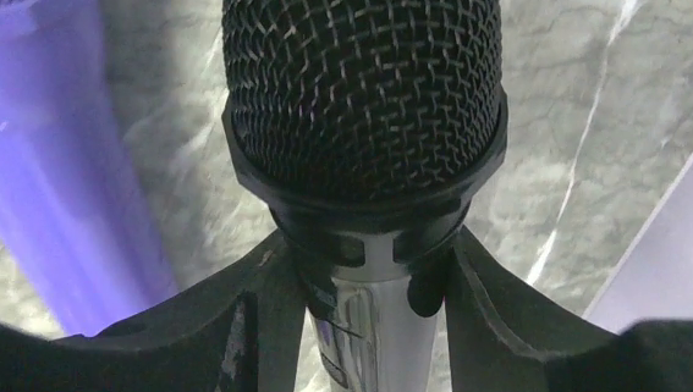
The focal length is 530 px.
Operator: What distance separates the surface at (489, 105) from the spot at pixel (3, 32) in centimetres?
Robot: around 8.6 centimeters
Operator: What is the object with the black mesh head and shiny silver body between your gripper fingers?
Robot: It is a microphone.
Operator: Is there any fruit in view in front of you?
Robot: No, there is no fruit in view.
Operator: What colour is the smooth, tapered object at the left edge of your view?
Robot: Purple
